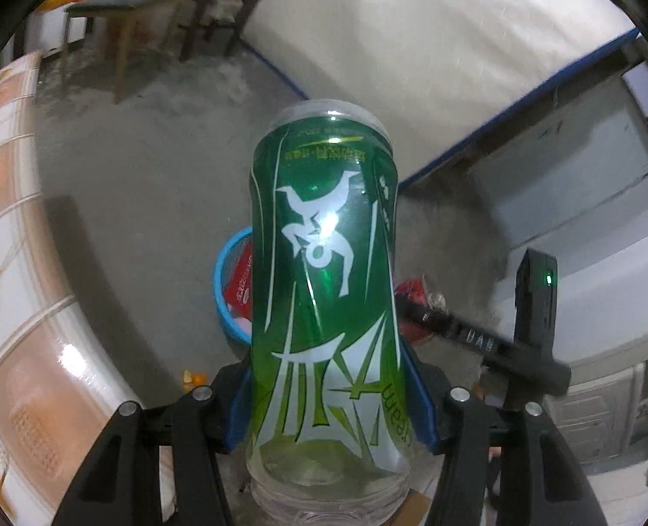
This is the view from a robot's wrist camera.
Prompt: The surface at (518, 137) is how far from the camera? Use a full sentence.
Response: From the look of it, the surface at (518, 137) is 1.488 m from the camera.

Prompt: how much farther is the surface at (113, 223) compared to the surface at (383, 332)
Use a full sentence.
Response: The distance from the camera to the surface at (113, 223) exceeds that to the surface at (383, 332) by 0.422 m.

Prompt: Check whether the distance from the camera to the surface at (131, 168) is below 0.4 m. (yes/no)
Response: no

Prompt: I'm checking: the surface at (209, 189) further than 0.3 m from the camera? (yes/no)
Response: yes

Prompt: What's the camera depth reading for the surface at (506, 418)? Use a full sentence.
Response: In camera coordinates, the surface at (506, 418) has a depth of 0.061 m.

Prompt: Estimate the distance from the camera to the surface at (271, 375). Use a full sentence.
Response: The surface at (271, 375) appears at a camera distance of 0.082 m.

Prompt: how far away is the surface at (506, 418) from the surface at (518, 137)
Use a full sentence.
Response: The 3D distance between the surface at (518, 137) and the surface at (506, 418) comes to 2.283 m.

